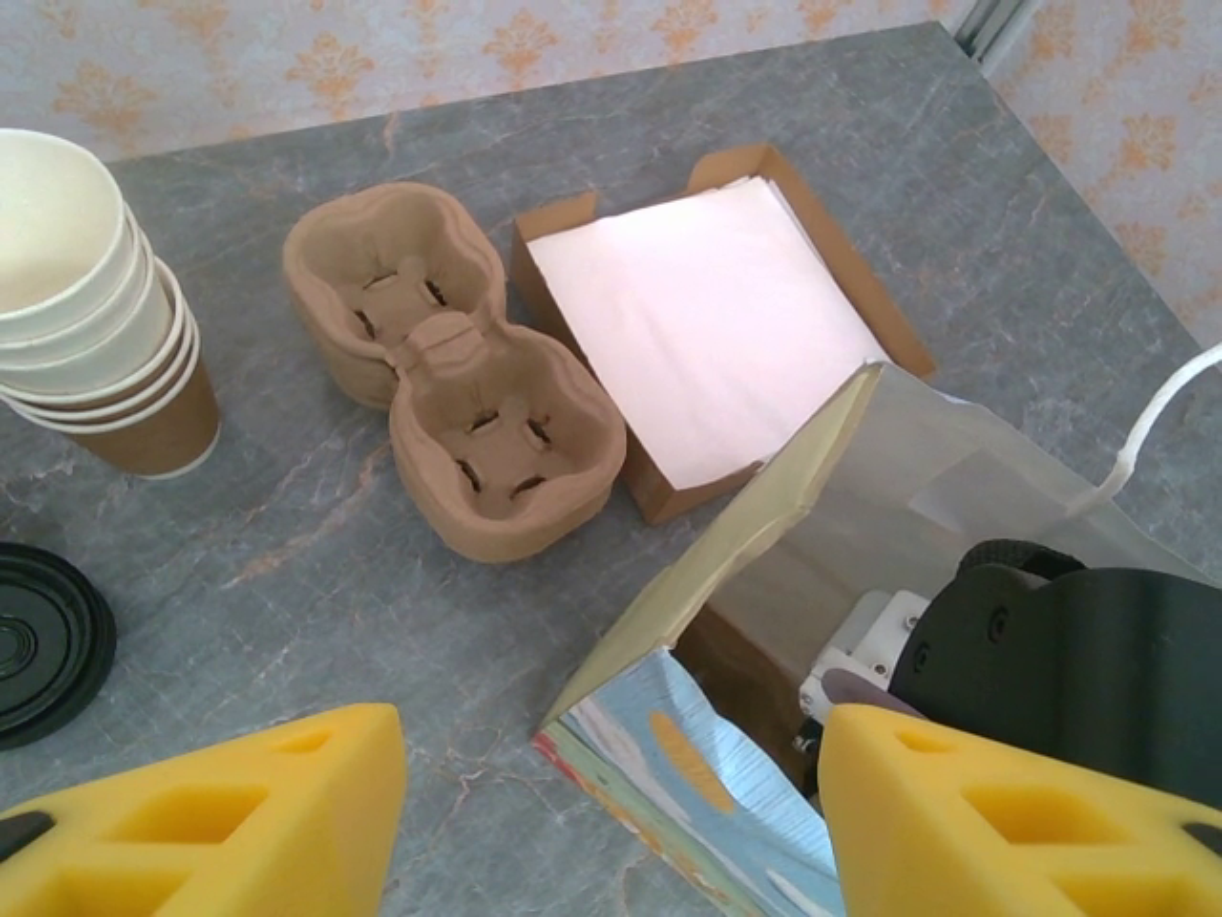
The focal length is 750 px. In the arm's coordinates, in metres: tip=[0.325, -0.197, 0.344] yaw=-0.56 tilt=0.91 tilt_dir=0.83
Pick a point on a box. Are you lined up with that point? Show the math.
Box: pixel (716, 316)
Spot straight below the gripper: (480, 797)
Offset right in the picture ≈ 0.135 m
Offset up in the picture ≈ 0.291 m
Picture right, in the arm's axes = (cos(yaw), sin(yaw)) = (cos(-0.56), sin(-0.56)) = (0.847, -0.531)
Picture up, in the arm's axes = (-sin(yaw), cos(yaw)) = (0.531, 0.847)
Move = offset right × picture right + offset up × picture up = 0.135 × (0.847, -0.531) + 0.291 × (0.531, 0.847) = (0.269, 0.175) m
Target = tip + move = (0.325, -0.197) + (0.269, 0.175) = (0.594, -0.022) m
Distance to move = √(0.269² + 0.175²) = 0.321 m
Lined up (within 0.02 m)? 0.321 ≥ 0.02, so no
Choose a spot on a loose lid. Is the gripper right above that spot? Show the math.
Loose lid: pixel (37, 640)
Spot straight below the gripper: (480, 797)
Offset right in the picture ≈ -0.212 m
Offset up in the picture ≈ 0.065 m
Picture right, in the arm's axes = (cos(yaw), sin(yaw)) = (cos(-0.56), sin(-0.56)) = (0.847, -0.531)
Picture up, in the arm's axes = (-sin(yaw), cos(yaw)) = (0.531, 0.847)
Move = offset right × picture right + offset up × picture up = -0.212 × (0.847, -0.531) + 0.065 × (0.531, 0.847) = (-0.145, 0.168) m
Target = tip + move = (0.325, -0.197) + (-0.145, 0.168) = (0.180, -0.029) m
Distance to move = √((-0.145)² + 0.168²) = 0.222 m
Lined up (within 0.02 m)? 0.222 ≥ 0.02, so no
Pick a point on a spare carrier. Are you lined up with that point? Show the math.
Spare carrier: pixel (451, 394)
Spot straight below the gripper: (480, 797)
Offset right in the picture ≈ -0.030 m
Offset up in the picture ≈ 0.190 m
Picture right, in the arm's axes = (cos(yaw), sin(yaw)) = (cos(-0.56), sin(-0.56)) = (0.847, -0.531)
Picture up, in the arm's axes = (-sin(yaw), cos(yaw)) = (0.531, 0.847)
Move = offset right × picture right + offset up × picture up = -0.030 × (0.847, -0.531) + 0.190 × (0.531, 0.847) = (0.075, 0.177) m
Target = tip + move = (0.325, -0.197) + (0.075, 0.177) = (0.400, -0.020) m
Distance to move = √(0.075² + 0.177²) = 0.192 m
Lined up (within 0.02 m)? 0.192 ≥ 0.02, so no
